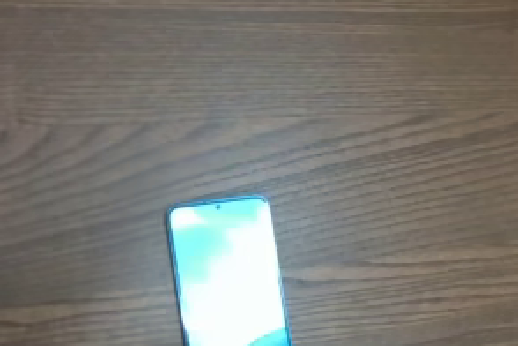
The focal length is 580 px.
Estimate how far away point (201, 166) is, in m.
0.434
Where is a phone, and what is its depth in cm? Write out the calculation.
Pixel: (222, 237)
Opposite edges: (179, 316), (284, 300)
Span in the image = √((284 - 179)² + (316 - 300)²) = 106 px
True span ≈ 7.6 cm
Depth = focal length × true span / span in the image = 580 × 7.6 / 106 = 41.6 cm
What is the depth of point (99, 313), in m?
0.397
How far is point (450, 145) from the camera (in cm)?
50.8
